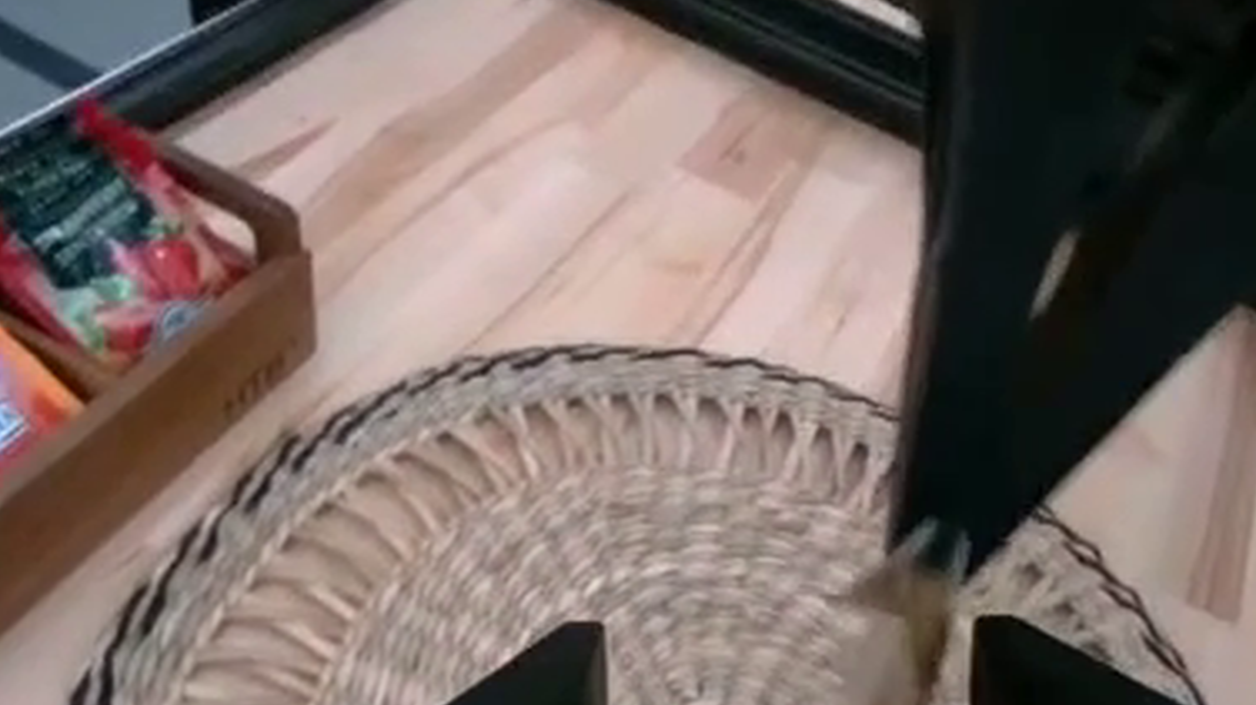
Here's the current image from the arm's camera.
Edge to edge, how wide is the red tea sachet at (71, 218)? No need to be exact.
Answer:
My estimate is 75 millimetres.
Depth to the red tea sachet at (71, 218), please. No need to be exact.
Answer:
Its depth is about 333 millimetres.
